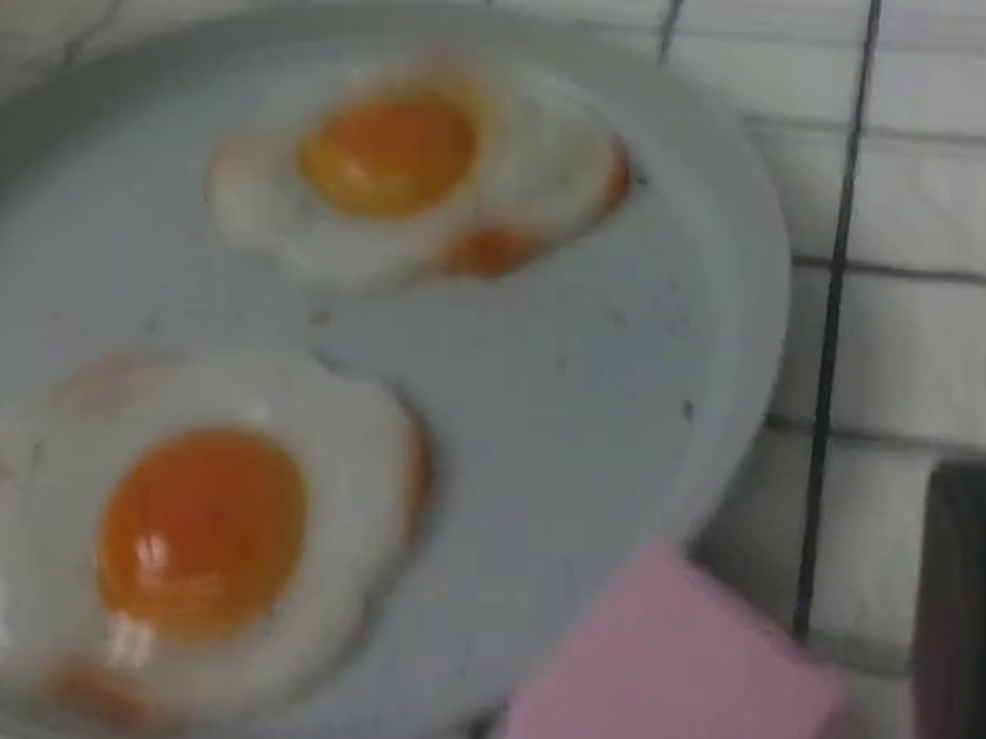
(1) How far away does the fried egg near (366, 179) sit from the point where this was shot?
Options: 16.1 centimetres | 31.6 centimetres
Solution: 31.6 centimetres
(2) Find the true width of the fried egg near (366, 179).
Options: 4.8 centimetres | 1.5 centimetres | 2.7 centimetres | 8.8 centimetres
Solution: 8.8 centimetres
